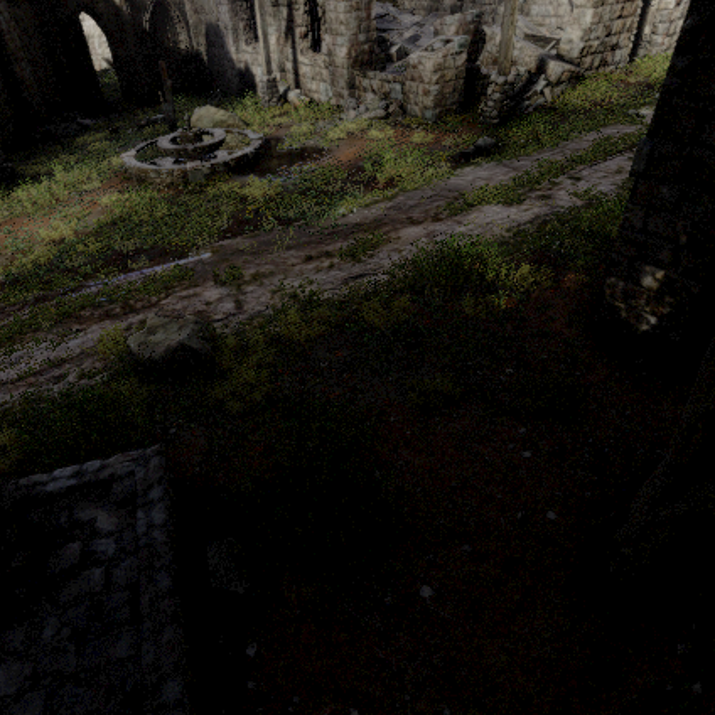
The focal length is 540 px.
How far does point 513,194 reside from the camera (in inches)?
499

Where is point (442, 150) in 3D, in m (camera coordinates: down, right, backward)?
(-5.71, 2.30, -15.78)

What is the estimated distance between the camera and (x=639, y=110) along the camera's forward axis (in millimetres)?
17223

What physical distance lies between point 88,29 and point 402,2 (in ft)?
90.2

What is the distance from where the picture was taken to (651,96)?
18222mm

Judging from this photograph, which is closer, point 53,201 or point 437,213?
point 437,213

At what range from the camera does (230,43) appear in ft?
89.8

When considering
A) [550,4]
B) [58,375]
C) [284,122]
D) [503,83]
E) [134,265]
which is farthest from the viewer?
[550,4]

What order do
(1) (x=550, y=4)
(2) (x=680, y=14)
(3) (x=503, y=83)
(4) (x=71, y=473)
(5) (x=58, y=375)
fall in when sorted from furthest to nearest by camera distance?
(1) (x=550, y=4) → (2) (x=680, y=14) → (3) (x=503, y=83) → (5) (x=58, y=375) → (4) (x=71, y=473)

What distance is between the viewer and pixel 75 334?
9.15m

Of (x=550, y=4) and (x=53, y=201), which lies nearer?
(x=53, y=201)

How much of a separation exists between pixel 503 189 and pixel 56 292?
32.2ft

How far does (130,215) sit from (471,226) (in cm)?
831

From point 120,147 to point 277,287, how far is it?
14407 millimetres

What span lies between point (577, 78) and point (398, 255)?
45.6ft

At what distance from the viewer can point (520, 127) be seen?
1645cm

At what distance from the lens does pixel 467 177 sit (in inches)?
534

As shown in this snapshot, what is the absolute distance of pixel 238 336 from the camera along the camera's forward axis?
29.0 feet

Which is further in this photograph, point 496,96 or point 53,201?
point 496,96

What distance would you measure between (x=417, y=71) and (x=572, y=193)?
8024 millimetres

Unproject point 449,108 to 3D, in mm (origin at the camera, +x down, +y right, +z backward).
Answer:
(-7817, 2827, -18052)

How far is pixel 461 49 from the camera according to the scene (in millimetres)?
17247

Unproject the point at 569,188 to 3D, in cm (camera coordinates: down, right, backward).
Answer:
(-373, 465, -1274)
